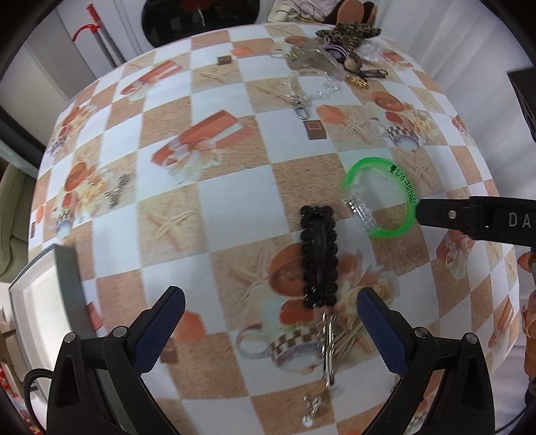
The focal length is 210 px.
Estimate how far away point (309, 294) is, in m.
0.148
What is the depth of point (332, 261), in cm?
15.1
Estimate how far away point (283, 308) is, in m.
0.149
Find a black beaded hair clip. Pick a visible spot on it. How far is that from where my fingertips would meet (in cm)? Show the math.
Where the fingertips would meet: at (270, 282), depth ≈ 13.1 cm
Black beaded hair clip: at (319, 236), depth ≈ 15.3 cm
Ahead = object depth - fingertip depth = 15.3 - 13.1 = 2.2 cm
Right of the fingertips ≈ 3.7 cm
Down from the fingertips ≈ -2.9 cm
Total distance = √(ahead² + right² + down²) = √(2.2² + 3.7² + (-2.9)²) = 5.2 cm
